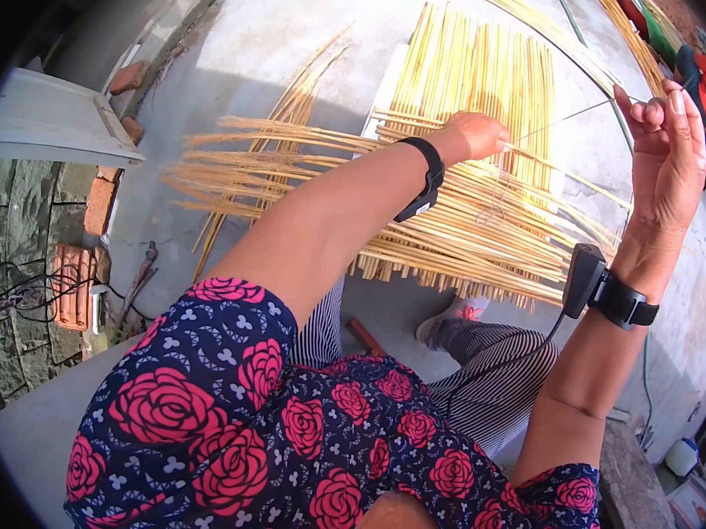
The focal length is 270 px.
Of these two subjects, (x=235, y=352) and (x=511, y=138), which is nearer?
(x=235, y=352)

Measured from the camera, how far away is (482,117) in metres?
0.303

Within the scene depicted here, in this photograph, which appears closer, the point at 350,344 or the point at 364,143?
the point at 364,143

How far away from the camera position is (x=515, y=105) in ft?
1.374

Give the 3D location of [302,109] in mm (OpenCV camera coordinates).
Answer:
(-149, -433, 666)

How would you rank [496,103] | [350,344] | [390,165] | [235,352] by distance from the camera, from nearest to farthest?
[235,352] → [390,165] → [496,103] → [350,344]

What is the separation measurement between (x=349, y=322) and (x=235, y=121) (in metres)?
0.580

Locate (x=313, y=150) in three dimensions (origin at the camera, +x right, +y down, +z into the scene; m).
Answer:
(-0.113, -0.318, 0.704)

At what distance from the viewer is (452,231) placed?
17.64 inches

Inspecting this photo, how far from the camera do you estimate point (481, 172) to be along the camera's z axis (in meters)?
0.419

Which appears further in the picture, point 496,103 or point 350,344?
point 350,344

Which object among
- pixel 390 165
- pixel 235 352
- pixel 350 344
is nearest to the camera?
pixel 235 352

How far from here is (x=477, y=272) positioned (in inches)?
17.19

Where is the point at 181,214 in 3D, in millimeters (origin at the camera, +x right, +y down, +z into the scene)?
(-547, -163, 728)

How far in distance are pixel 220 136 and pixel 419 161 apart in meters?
0.466

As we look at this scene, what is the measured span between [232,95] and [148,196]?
429mm

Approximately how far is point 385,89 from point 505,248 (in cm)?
37.8

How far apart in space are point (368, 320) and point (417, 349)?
6.80 inches

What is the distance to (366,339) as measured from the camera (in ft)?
2.370

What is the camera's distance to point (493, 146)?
1.018 ft

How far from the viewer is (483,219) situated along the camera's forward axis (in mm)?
436

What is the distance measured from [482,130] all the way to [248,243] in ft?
1.005

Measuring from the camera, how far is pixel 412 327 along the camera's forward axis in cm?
74.4
